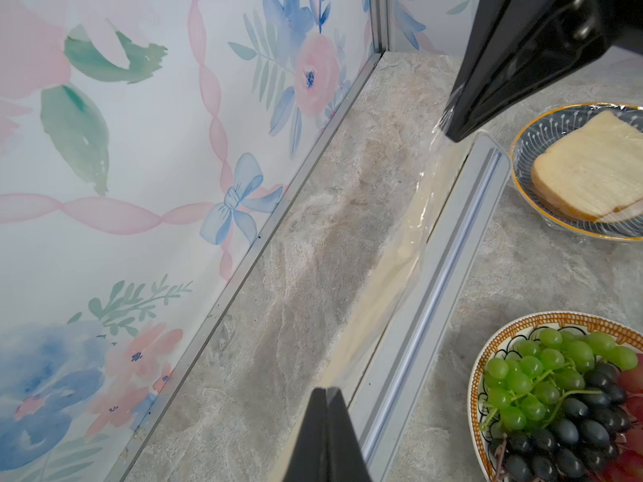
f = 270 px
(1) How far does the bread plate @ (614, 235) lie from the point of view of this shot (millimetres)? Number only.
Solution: 301
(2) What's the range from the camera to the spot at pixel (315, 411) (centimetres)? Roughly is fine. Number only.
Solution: 8
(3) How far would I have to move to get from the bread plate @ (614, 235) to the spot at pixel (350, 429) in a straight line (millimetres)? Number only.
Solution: 402
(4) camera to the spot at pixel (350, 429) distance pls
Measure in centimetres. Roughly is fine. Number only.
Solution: 7
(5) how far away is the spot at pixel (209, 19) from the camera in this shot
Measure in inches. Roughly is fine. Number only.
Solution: 13
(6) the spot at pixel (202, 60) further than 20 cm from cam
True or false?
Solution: True
